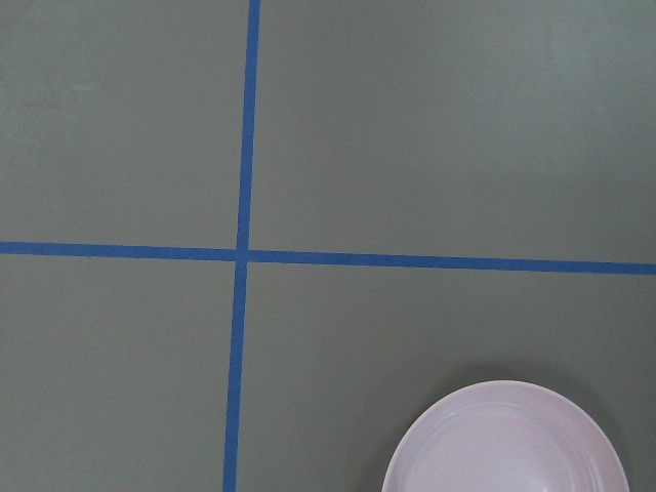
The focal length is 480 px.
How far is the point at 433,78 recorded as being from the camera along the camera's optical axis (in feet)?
1.449

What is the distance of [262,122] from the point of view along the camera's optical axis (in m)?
0.423

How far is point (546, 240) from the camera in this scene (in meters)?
0.426

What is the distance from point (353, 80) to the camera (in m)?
0.435

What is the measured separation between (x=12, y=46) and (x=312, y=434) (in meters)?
0.424

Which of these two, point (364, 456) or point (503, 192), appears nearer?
point (364, 456)

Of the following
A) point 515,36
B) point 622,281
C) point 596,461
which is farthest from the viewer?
point 515,36

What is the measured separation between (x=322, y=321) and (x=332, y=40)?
10.11 inches

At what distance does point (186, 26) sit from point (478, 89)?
0.900 feet

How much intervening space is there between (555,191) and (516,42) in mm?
148

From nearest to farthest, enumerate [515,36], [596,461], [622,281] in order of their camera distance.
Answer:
[596,461]
[622,281]
[515,36]

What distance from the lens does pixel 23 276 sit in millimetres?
388

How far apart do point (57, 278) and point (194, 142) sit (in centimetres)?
15.9

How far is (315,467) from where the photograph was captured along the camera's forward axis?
38.3 cm

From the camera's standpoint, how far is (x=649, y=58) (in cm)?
46.2

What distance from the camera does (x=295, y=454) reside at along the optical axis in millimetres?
384

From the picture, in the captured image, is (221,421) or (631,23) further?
(631,23)

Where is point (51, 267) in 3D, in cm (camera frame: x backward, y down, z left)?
(-39.1, 1.6, 22.7)

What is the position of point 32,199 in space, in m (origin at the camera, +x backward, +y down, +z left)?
(-0.398, -0.041, 0.248)

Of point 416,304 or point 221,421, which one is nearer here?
point 221,421

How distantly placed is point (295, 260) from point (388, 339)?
104 millimetres

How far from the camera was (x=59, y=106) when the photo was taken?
41.2 cm

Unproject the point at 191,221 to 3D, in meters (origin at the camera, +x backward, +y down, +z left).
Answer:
(-0.405, -0.022, 0.117)
